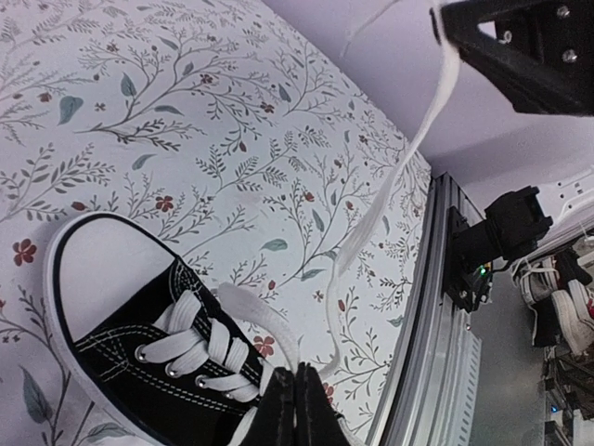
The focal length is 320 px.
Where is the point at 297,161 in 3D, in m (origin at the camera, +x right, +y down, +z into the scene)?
(0.003, -0.060, 0.324)

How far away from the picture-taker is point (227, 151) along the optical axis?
27.4 cm

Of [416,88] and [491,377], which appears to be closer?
[491,377]

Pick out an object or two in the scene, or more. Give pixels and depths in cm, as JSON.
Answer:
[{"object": "white toe cap", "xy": [103, 265], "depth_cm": 13.3}]

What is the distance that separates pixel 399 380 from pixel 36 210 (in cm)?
32.6

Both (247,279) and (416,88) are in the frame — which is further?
(416,88)

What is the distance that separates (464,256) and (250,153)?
341mm

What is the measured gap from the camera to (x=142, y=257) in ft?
0.479

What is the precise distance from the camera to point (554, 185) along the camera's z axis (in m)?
0.325

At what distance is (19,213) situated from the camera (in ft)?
0.476

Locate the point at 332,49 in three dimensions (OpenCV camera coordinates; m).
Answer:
(0.072, -0.316, 0.533)

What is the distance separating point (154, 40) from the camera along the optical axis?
28.5 cm

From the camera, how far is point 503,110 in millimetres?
484

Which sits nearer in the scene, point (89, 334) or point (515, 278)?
point (89, 334)

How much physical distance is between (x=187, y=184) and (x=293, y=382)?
0.597 ft

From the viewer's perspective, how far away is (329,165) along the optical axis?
35.4 centimetres

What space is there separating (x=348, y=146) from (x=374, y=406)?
30.6 cm

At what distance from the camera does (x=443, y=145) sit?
57.4 cm
